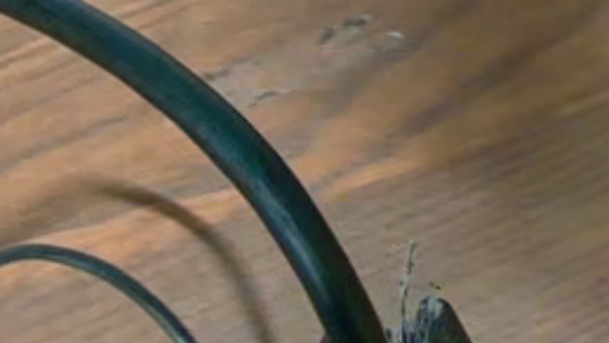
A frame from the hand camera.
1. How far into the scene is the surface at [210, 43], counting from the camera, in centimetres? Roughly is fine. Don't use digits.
Twenty-six centimetres.
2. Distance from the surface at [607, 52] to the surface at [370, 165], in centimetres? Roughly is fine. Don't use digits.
Eight centimetres.
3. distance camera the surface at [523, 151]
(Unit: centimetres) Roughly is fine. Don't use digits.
Twenty-three centimetres.
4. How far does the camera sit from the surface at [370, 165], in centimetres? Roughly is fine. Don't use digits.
Twenty-four centimetres.
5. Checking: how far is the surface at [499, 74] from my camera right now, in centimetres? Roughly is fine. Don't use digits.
Twenty-four centimetres.
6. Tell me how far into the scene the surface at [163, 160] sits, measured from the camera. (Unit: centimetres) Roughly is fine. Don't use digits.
Twenty-six centimetres.
